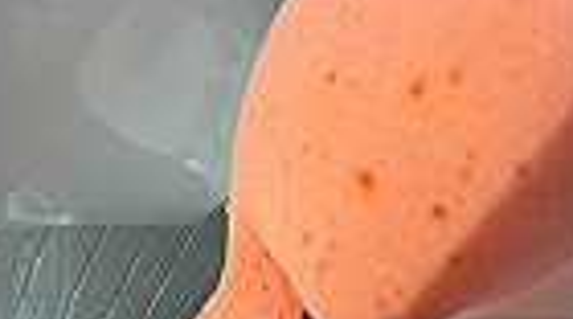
The distance from the camera to the spot at (133, 59) is 30 centimeters.
The estimated depth of the spot at (141, 141) from the camera is 34 centimeters.
The range offset of the spot at (157, 300) beyond the spot at (14, 259) is 20 centimeters.
The segment joining the spot at (153, 137) and the spot at (210, 251) has a length of 45 centimeters.
From the viewpoint of this photo, the spot at (153, 137) is 34 centimeters away.
From the lens, the spot at (210, 251) is about 74 centimeters away.
From the viewpoint of this photo, the spot at (198, 202) is 42 centimeters away.
As the crow flies, the spot at (198, 202) to the spot at (157, 300) is 43 centimeters.
